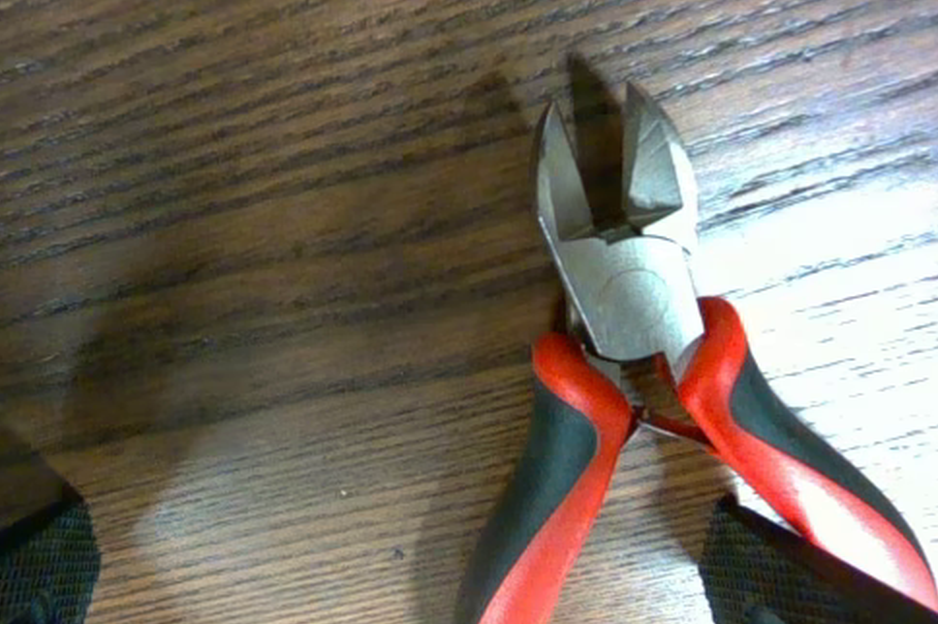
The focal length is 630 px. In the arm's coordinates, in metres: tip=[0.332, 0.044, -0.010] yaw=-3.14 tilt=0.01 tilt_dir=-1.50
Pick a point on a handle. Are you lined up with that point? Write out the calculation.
Handle: pixel (811, 483)
Spot straight below the gripper: (396, 524)
Error right in the image ≈ 0.052 m
Error up in the image ≈ 0.020 m
Image right, in the arm's axes = (cos(yaw), sin(yaw)) = (cos(-3.14), sin(-3.14)) = (-1.000, -0.002)
Image up, in the arm's axes = (-sin(yaw), cos(yaw)) = (0.002, -1.000)
Move = error right × image right + error up × image up = 0.052 × (-1.000, -0.002) + 0.020 × (0.002, -1.000) = (-0.052, -0.020) m
Target = tip + move = (0.332, 0.044) + (-0.052, -0.020) = (0.280, 0.024) m
Length of the move = √((-0.052)² + (-0.020)²) = 0.056 m
Lined up (within 0.02 m)? 0.056 ≥ 0.02, so no
